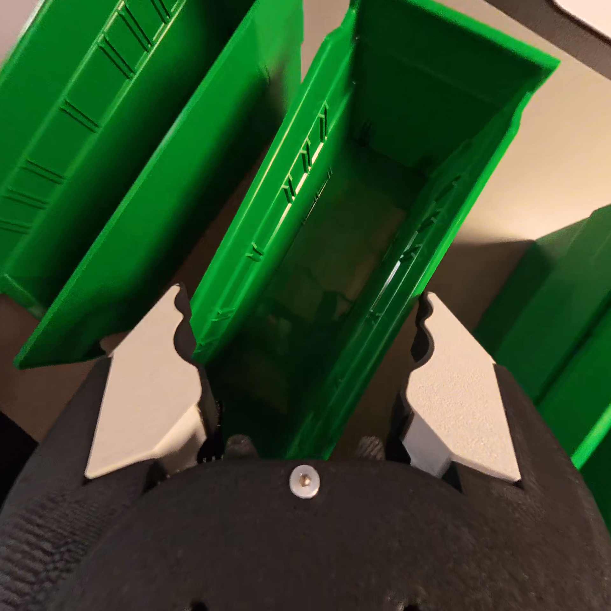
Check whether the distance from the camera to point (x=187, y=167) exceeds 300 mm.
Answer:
No.
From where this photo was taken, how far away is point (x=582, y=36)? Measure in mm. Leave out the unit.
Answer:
207
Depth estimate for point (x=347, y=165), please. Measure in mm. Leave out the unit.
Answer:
224
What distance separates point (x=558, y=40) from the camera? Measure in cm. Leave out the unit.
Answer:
20.9
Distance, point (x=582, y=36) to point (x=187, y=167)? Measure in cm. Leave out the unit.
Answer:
32.9
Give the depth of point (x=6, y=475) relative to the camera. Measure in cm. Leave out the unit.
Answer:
28.0
